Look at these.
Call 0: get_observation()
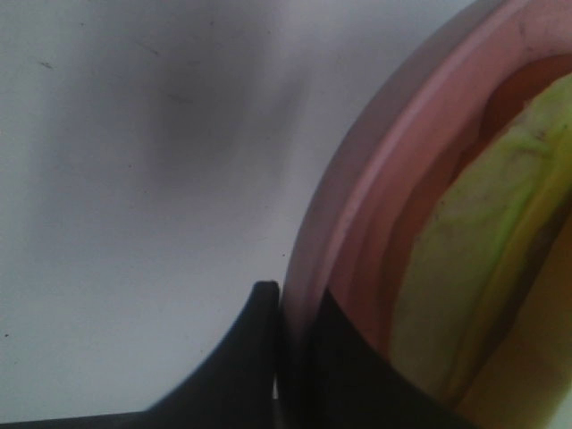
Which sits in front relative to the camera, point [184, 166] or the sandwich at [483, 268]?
sandwich at [483, 268]
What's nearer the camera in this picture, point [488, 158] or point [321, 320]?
point [321, 320]
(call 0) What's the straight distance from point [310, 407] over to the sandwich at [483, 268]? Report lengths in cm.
6.1
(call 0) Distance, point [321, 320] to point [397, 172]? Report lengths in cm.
4.7
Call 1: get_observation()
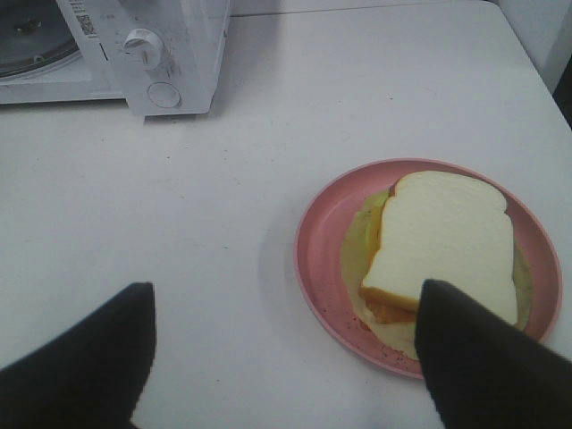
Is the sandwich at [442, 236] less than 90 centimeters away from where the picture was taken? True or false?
True.
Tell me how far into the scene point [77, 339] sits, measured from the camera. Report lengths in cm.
8.6
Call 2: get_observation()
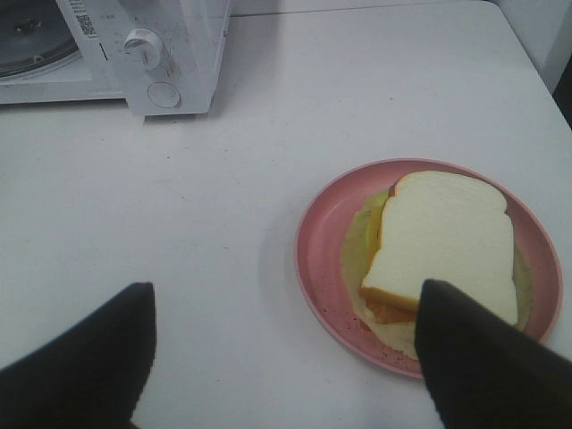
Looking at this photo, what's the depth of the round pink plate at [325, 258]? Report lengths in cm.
40.1
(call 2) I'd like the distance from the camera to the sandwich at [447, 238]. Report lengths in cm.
35.1
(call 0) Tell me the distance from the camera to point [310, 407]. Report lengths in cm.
8.9
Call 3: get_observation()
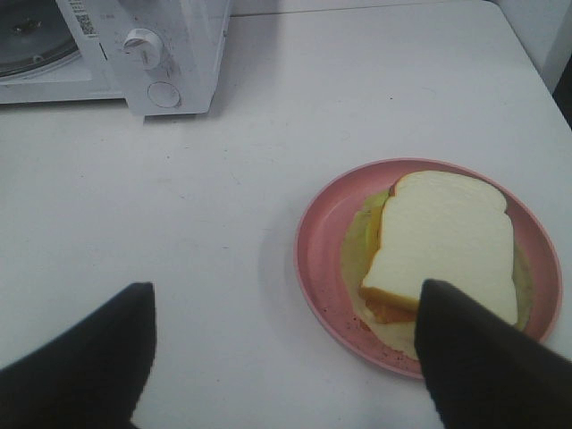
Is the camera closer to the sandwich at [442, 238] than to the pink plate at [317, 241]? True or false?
True.
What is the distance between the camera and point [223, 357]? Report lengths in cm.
36.0
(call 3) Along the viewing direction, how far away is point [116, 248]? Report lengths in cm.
43.5
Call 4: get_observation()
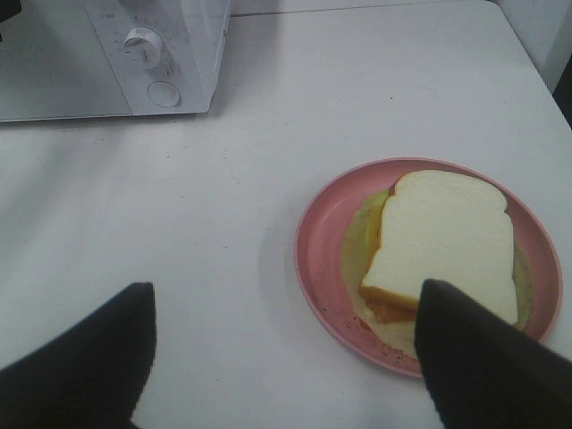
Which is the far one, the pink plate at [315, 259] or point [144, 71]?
point [144, 71]
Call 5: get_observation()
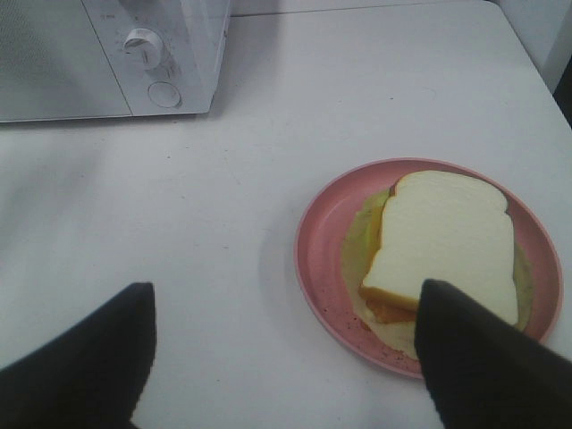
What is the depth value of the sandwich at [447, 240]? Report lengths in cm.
34.9
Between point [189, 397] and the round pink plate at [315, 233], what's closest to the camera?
point [189, 397]
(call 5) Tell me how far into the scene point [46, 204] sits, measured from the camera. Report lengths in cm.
47.8
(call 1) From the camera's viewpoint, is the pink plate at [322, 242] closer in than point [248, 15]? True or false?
True.
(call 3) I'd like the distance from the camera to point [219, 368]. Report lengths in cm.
35.5
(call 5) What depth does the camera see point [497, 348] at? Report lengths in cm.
8.4
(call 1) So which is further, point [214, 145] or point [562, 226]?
point [214, 145]
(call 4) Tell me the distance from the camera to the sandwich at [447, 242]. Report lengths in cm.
34.8
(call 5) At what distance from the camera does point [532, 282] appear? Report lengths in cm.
36.9
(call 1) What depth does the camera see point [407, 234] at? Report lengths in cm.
35.5
